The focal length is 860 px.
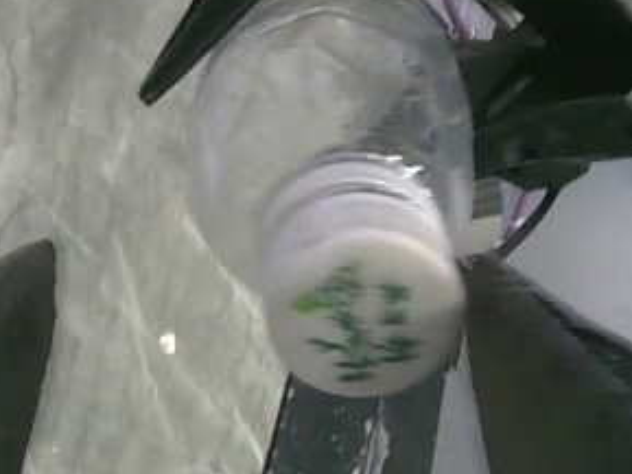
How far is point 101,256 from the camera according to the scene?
0.366 metres

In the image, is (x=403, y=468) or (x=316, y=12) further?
(x=403, y=468)

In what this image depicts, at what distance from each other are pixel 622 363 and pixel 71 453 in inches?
11.36

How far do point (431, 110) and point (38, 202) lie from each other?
223mm

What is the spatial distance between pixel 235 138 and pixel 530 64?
0.078m

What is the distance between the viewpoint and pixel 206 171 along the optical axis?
0.180 m

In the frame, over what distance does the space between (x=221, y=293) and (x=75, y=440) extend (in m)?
0.099

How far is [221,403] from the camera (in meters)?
0.401

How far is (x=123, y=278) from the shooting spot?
0.372m

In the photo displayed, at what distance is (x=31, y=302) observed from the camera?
0.136 meters

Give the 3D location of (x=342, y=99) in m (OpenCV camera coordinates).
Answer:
(0.005, -0.026, 0.162)

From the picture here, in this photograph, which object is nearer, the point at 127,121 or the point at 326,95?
the point at 326,95

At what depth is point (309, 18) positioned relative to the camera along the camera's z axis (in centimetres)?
17.3

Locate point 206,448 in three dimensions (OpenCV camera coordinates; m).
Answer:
(-0.049, 0.095, 0.392)

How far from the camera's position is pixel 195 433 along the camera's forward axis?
0.388 metres

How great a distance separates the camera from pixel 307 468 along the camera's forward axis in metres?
0.430

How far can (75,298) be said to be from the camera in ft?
1.163

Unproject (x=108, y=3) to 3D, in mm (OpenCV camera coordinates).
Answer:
(-96, -108, 387)

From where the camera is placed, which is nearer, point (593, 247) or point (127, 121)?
point (127, 121)

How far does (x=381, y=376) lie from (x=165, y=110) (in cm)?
29.5

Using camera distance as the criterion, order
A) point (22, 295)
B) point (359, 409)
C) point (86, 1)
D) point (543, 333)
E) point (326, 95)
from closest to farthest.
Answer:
point (543, 333) < point (22, 295) < point (326, 95) < point (86, 1) < point (359, 409)

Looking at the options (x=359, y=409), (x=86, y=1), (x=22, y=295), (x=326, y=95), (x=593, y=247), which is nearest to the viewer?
(x=22, y=295)

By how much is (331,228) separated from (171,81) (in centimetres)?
11.5
